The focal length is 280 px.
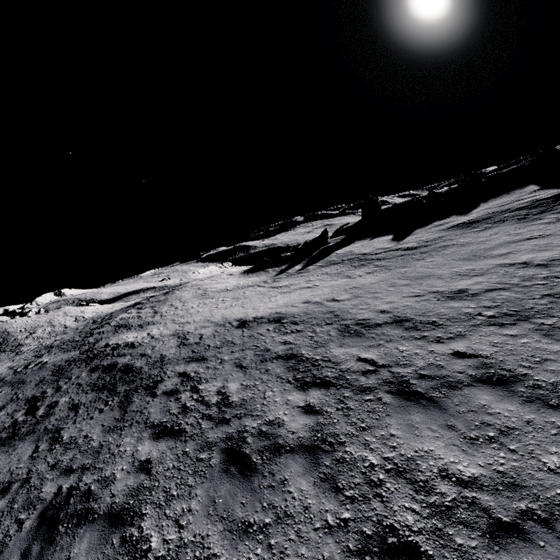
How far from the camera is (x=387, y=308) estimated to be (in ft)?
37.6

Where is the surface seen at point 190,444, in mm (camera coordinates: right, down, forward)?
(-2230, 4079, 6961)

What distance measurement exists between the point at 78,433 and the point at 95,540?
176 inches

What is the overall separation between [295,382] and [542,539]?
549 cm

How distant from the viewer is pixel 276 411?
23.5 ft

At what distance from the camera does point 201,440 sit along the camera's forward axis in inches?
275

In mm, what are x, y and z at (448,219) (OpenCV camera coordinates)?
(18113, -6539, 30109)

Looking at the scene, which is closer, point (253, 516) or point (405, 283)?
point (253, 516)

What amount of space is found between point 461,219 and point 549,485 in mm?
28623

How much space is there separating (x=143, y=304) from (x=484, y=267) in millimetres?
26911

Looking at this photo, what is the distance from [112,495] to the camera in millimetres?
6090

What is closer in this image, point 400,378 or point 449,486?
point 449,486

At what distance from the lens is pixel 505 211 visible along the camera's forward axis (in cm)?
2367

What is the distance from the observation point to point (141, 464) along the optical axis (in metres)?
6.75

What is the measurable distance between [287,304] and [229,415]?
9.25 m

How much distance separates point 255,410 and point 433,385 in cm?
441

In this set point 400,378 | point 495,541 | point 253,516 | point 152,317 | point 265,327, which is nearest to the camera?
point 495,541

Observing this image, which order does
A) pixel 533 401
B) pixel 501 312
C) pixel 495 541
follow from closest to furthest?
pixel 495 541 → pixel 533 401 → pixel 501 312

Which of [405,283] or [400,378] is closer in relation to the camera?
[400,378]

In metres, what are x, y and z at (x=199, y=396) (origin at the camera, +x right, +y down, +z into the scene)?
(-2.53, 3.69, 8.85)

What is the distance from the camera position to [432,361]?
7.20 metres

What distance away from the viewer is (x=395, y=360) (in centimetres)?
772

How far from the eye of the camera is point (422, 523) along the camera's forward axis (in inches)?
156
